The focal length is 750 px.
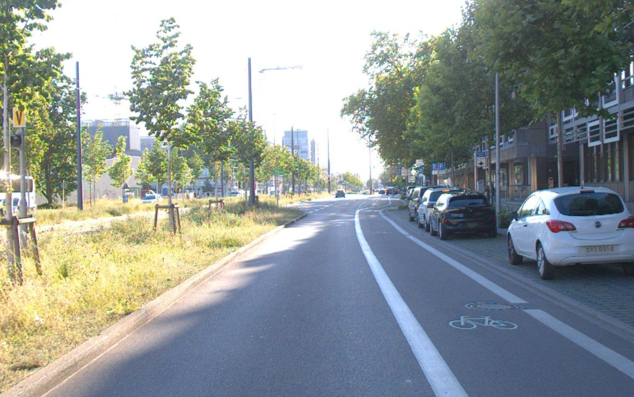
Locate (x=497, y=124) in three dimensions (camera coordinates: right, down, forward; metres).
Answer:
(6.71, -2.63, 27.68)

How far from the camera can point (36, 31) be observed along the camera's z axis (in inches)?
439

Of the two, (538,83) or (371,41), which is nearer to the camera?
(538,83)

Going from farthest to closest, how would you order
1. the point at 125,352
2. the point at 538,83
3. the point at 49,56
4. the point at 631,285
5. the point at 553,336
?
the point at 538,83, the point at 631,285, the point at 49,56, the point at 553,336, the point at 125,352

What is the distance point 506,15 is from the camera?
68.3 ft

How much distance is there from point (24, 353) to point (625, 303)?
7529 mm

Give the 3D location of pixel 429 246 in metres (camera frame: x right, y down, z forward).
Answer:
(3.22, 1.30, 21.47)

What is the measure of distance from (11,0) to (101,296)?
13.4 ft

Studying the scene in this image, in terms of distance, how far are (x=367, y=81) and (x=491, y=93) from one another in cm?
4671

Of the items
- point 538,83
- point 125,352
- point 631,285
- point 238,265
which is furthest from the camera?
point 538,83

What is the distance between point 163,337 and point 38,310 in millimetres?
1532

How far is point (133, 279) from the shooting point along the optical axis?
12.2 metres

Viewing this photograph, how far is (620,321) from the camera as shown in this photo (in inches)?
347

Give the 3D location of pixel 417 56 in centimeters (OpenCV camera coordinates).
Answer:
(999, -1348, 7437)

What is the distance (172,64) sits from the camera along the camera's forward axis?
845 inches

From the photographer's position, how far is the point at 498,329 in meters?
8.48

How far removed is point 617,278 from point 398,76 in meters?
66.3

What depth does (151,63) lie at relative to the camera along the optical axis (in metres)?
21.7

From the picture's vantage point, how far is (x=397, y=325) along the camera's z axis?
8.81 metres

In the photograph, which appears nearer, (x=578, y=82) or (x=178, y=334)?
(x=178, y=334)

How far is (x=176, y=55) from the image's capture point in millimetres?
21581

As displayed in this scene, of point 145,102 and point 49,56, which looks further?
point 145,102

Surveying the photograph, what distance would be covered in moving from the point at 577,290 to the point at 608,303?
46.3 inches
